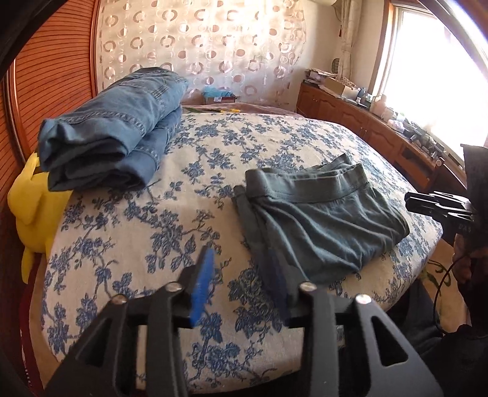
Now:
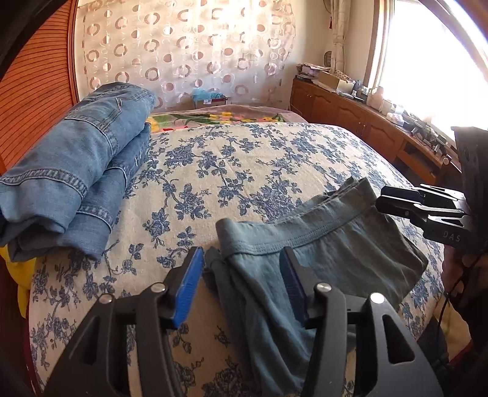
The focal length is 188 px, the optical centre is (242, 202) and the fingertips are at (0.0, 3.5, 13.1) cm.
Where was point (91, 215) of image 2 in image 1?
[145, 152]
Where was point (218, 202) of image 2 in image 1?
[241, 161]
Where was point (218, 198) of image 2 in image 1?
[241, 158]
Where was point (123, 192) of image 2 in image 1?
[164, 149]
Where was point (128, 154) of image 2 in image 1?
[170, 121]
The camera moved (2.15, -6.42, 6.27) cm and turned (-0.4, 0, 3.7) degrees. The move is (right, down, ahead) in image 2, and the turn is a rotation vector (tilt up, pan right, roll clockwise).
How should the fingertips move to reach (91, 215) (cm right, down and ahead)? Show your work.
Match in image 1: (145, 152)
Lens distortion: too large to triangulate
Depth: about 13.1 cm
Right of the camera: about -13.9 cm
Down from the camera: about 1.1 cm
Offset = (right, down, depth) - fingertips = (-13.9, 1.1, 13.1) - (0.0, 3.5, 13.1) = (-13.9, -2.4, 0.0) cm
Would the fingertips close on that exact spot? no
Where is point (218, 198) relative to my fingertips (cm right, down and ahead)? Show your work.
Match in image 1: (241, 158)
Lens distortion: small
With the camera's turn undone = (241, 158) rotated by (0.4, 0, -3.7) degrees = (238, 157)
Shift in y = 157 - 198 = -41 px
Pixels from centre = 157 - 202 = -45 px
Depth = (focal length * move down - pixels from centre * move ahead) / shift = (188 * (-6.42) - (-45) * 6.27) / (-41) = (-1206.96 - (-282.15)) / (-41) = -924.81 / (-41) = 22.6 cm
Right of the camera = (x - centre x) * depth / focal length = (218 - 242) * 22.6 / 188 = -2.9 cm
Down from the camera = (y - centre y) * depth / focal length = (198 - 202) * 22.6 / 188 = -0.5 cm
Offset = (right, down, depth) - fingertips = (-2.9, -0.5, 22.6) - (0.0, 3.5, 13.1) = (-2.9, -4.0, 9.5) cm
Would the fingertips close on that exact spot? no
